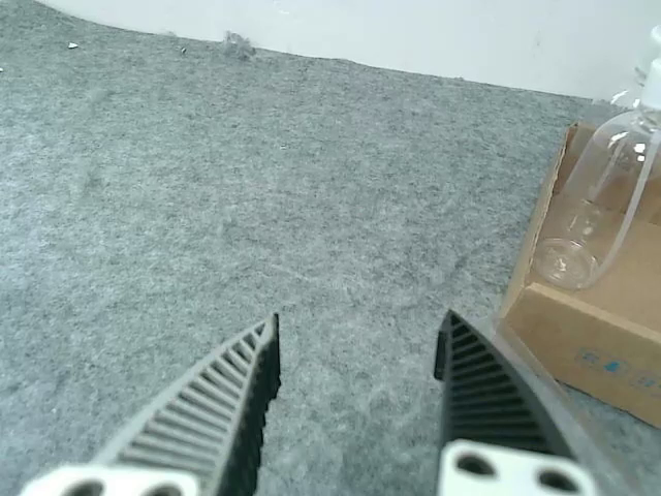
Input: For this image, determine the depth of the point at column 430, row 131.
[A] 187 mm [B] 386 mm
Output: B
Input: How much deeper does the point at column 226, row 167 sit in the image than the point at column 353, row 333?
[A] 88 mm [B] 55 mm
Output: A
Input: closer one? the point at column 595, row 55 / the point at column 355, row 161
[A] the point at column 595, row 55 [B] the point at column 355, row 161
Output: B
Input: Say which is more distant from the camera: the point at column 28, row 414 or the point at column 492, row 105.
[A] the point at column 28, row 414 [B] the point at column 492, row 105
Output: B
Input: How far is the point at column 28, row 414 located from the point at column 353, row 333?
[A] 82 mm [B] 344 mm [C] 40 mm [D] 168 mm
Output: D
